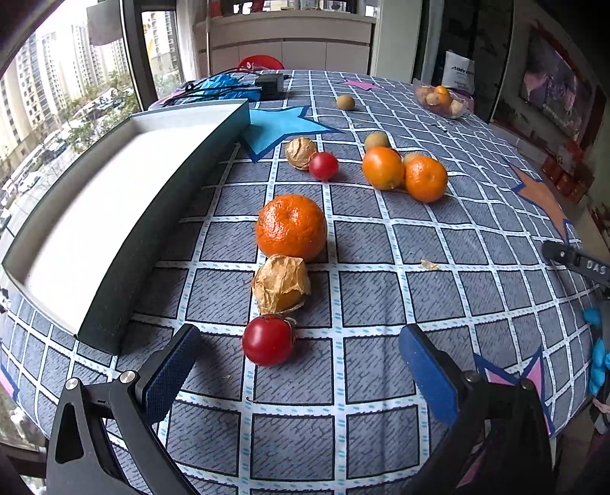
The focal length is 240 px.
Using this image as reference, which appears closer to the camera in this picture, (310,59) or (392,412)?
(392,412)

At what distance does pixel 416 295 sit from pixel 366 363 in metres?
0.051

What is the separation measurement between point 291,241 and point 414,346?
76mm

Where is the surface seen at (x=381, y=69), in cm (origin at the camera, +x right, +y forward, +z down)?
(52.4, 105.2, -121.3)

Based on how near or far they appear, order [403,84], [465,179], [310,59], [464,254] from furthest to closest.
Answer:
1. [310,59]
2. [403,84]
3. [465,179]
4. [464,254]

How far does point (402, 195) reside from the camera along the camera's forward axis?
174 millimetres

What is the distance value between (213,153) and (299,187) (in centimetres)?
8.7

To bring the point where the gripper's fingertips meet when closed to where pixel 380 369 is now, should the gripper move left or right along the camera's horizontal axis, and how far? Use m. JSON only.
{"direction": "right", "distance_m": 0.040}

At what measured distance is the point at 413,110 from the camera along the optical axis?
1.057 feet

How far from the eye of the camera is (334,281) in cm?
12.9

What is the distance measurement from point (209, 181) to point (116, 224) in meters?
0.092

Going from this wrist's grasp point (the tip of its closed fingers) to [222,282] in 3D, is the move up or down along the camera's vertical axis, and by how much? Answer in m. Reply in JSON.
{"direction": "up", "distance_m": 0.022}

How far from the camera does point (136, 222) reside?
110mm

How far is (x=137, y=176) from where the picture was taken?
19.1 centimetres

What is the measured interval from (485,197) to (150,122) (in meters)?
0.445

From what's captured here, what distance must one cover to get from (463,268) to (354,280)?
83 mm

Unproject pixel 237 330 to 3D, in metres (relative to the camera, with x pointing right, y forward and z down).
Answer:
(-0.032, 0.113, 0.036)

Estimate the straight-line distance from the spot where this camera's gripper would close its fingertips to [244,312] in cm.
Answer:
3.2

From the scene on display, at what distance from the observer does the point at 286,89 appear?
0.359m

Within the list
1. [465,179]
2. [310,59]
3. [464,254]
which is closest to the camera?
[464,254]

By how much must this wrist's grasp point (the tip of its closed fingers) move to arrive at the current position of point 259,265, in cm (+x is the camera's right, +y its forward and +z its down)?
(-2.3, 0.6, -3.2)

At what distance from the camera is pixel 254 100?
309 millimetres

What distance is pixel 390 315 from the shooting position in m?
0.117

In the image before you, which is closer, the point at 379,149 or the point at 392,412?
the point at 392,412

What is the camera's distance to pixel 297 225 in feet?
0.377

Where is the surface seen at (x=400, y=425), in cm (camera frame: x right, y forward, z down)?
(4.8, 8.3, 7.8)

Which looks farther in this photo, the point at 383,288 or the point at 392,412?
the point at 383,288
